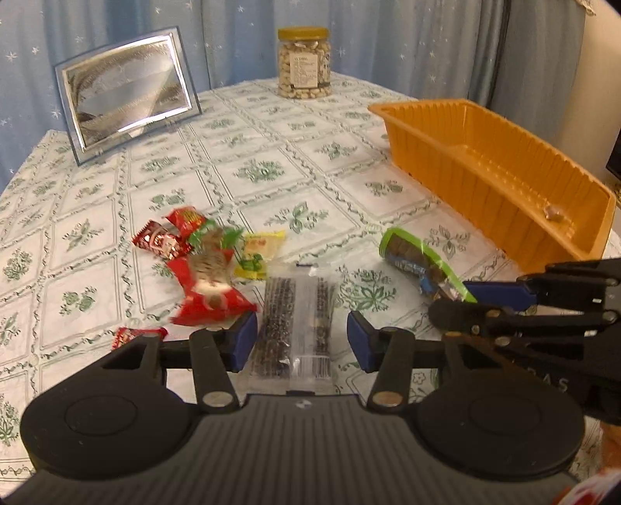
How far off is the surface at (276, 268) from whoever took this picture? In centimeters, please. 18.7 centimeters
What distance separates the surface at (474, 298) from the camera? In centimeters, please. 15.2 centimeters
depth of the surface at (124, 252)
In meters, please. 0.216 meters
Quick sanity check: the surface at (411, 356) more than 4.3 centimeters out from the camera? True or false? True
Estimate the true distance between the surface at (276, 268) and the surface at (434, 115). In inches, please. 11.4 inches
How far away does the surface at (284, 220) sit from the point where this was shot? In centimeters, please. 24.5 centimeters
